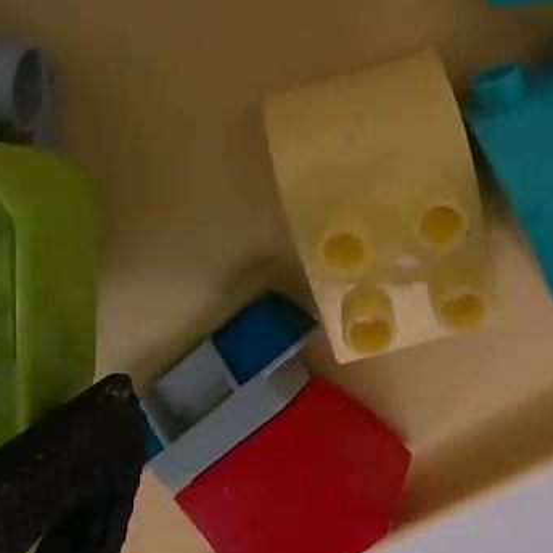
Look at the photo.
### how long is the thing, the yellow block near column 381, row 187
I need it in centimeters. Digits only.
4.9

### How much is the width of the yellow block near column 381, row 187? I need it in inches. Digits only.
1.3

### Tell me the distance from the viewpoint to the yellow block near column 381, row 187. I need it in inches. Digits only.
4.1

